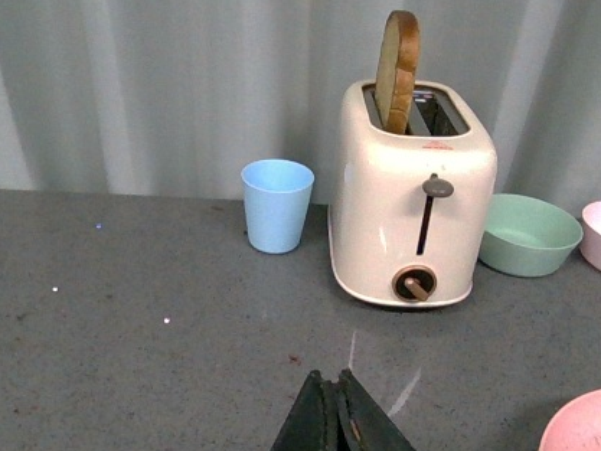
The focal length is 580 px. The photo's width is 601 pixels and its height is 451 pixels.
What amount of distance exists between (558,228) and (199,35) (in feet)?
1.488

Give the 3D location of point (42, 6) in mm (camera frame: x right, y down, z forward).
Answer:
(-289, -245, 646)

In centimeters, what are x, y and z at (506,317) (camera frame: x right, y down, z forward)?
(19.5, 8.8, 54.9)

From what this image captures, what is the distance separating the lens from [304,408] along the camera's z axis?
3.30 inches

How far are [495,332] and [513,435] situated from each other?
123mm

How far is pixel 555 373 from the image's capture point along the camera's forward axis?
1.595 feet

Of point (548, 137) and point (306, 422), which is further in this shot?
point (548, 137)

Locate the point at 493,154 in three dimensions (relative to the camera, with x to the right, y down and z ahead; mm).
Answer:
(158, -57, 487)

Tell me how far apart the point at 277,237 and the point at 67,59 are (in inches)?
12.90

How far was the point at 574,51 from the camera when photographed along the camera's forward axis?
2.179ft

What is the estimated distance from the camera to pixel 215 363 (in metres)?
0.471

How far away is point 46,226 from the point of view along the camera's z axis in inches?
25.76

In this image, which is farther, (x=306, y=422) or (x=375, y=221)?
(x=375, y=221)

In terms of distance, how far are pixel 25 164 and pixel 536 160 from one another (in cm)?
63.8

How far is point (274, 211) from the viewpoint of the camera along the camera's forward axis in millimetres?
592

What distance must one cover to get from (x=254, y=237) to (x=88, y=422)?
0.902 feet

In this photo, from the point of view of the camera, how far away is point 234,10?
2.044ft

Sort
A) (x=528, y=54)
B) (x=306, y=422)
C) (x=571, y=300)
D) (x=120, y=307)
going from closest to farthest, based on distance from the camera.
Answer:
(x=306, y=422), (x=120, y=307), (x=571, y=300), (x=528, y=54)

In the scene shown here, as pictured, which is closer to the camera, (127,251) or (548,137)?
(127,251)

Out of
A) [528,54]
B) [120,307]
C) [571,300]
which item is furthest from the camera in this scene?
[528,54]

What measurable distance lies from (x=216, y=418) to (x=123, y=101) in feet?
1.320

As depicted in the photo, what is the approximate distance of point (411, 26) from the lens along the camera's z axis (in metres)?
0.516

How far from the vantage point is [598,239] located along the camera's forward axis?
62.3 centimetres
